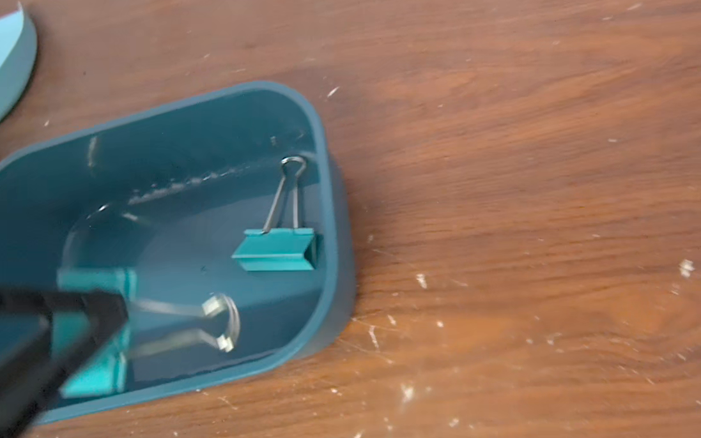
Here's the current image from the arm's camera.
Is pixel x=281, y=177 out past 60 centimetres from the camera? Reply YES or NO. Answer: NO.
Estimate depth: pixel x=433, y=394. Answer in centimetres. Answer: 26.2 centimetres.
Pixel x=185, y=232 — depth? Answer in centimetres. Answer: 35.8 centimetres.
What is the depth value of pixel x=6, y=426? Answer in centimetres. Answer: 16.9 centimetres.
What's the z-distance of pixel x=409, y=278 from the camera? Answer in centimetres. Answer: 29.1 centimetres.
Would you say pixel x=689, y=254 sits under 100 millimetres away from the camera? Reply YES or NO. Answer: NO.
